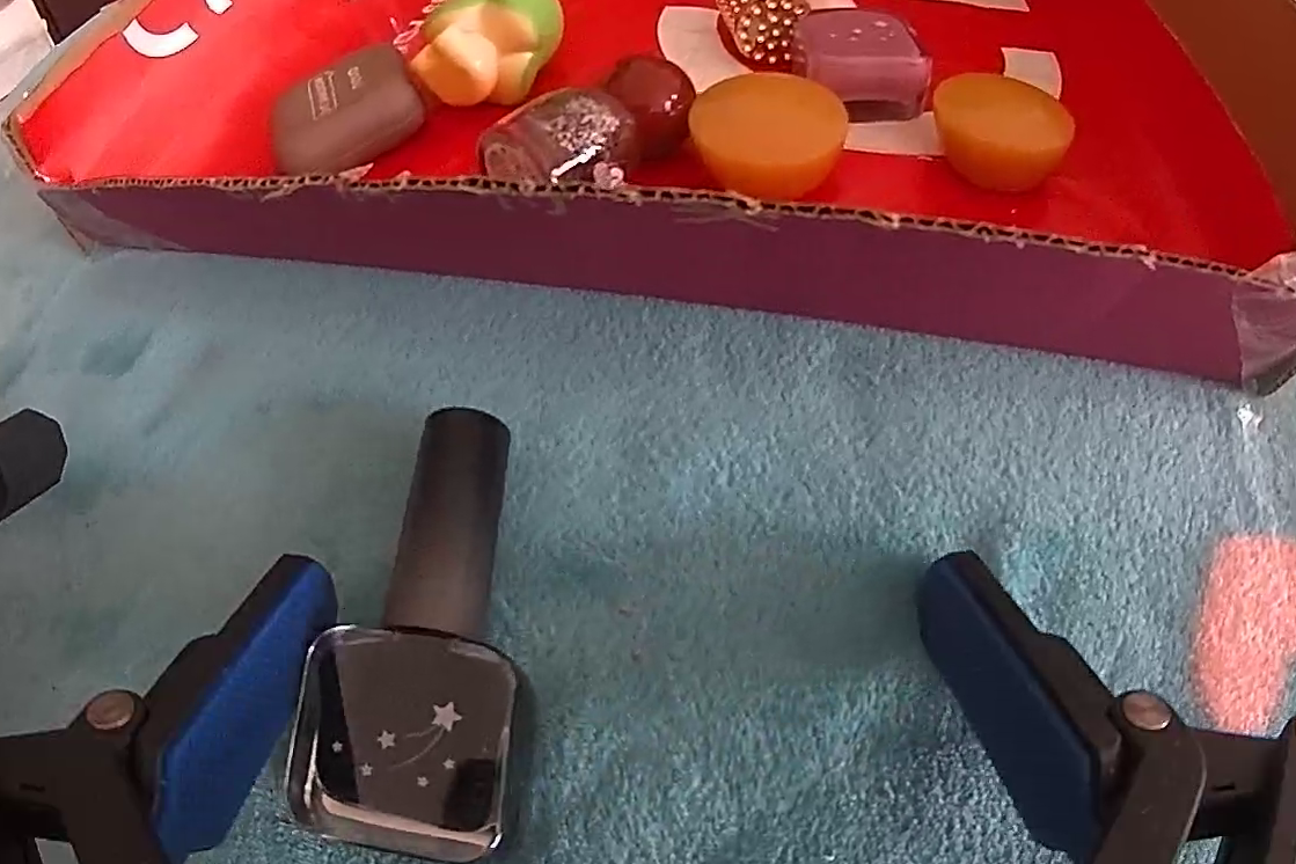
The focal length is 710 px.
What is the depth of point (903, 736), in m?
0.094
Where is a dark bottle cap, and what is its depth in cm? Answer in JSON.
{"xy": [459, 481], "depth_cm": 11.9}
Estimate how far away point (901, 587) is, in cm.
10.9
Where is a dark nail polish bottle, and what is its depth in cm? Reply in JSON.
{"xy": [401, 747], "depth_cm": 8.6}
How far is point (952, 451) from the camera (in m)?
0.123
